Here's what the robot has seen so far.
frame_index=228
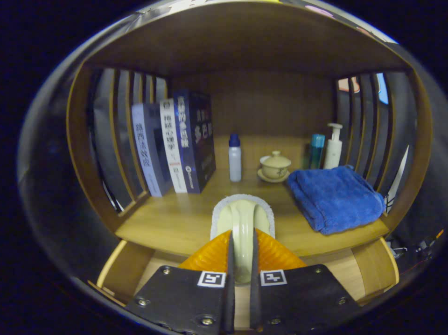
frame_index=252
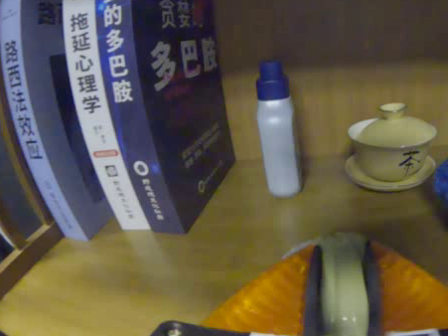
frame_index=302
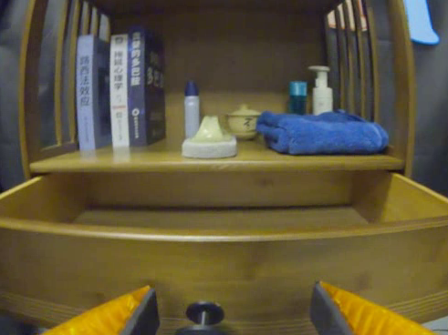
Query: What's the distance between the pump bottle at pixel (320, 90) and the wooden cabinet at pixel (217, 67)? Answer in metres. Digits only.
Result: 0.241
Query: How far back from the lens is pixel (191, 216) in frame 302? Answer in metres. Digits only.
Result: 0.475
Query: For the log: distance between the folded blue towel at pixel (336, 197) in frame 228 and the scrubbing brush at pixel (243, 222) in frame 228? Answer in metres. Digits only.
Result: 0.178
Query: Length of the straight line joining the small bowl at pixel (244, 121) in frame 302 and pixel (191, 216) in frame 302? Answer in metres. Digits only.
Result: 0.233
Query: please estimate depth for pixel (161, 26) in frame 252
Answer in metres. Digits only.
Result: 0.231
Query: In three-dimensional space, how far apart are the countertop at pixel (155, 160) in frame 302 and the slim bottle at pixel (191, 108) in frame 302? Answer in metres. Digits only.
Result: 0.235
